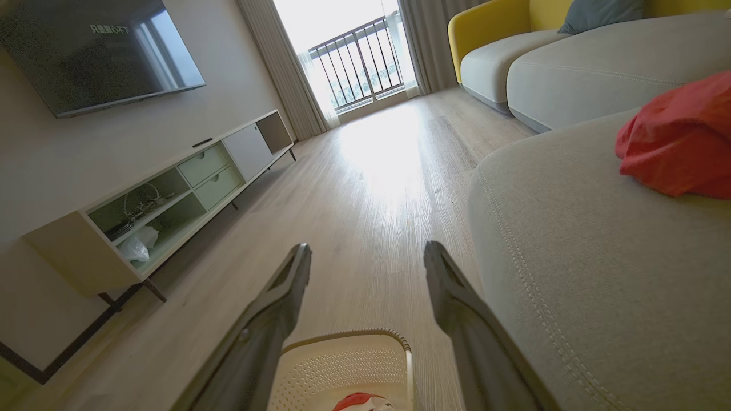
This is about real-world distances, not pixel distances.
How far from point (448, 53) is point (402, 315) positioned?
3093mm

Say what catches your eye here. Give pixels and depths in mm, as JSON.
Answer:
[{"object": "dark wall-mounted television screen", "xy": [102, 53], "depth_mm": 1439}]

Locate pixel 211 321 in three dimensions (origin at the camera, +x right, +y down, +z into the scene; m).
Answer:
(-0.545, 0.415, 1.000)

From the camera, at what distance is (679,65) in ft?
1.815

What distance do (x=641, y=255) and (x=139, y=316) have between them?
1.637 metres

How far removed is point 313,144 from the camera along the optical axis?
10.039 feet

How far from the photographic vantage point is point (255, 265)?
1.230 metres

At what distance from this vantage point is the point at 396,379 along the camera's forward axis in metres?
0.512

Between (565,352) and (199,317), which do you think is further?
(199,317)

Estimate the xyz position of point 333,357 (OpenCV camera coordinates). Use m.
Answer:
(-0.060, 0.287, 0.533)

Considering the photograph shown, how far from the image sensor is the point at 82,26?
1.360 m

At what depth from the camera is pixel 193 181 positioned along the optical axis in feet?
4.935

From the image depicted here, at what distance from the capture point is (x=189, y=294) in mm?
1222

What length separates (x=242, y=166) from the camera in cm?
186.5

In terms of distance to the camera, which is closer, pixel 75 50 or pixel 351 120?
pixel 75 50

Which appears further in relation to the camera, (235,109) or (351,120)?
(351,120)

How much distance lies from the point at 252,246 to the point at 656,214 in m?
1.443

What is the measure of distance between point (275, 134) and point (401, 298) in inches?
79.14
